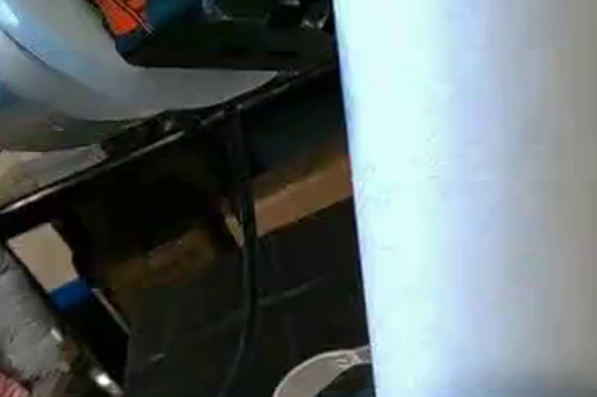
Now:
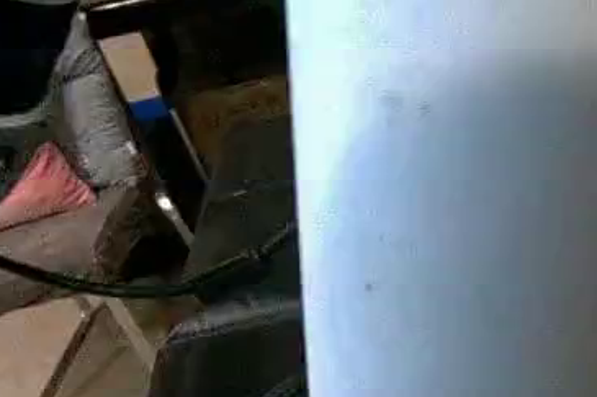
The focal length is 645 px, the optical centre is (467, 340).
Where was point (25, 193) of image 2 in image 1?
out of view
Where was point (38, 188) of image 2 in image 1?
out of view
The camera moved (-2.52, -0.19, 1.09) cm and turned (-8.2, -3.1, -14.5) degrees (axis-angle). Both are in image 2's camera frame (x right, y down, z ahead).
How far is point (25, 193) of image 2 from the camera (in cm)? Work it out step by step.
Match in image 1: out of view, so can't triangulate
Estimated depth ~ 113.1 cm
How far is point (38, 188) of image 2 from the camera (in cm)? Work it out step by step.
Match in image 1: out of view, so can't triangulate
Estimated depth ~ 113.5 cm
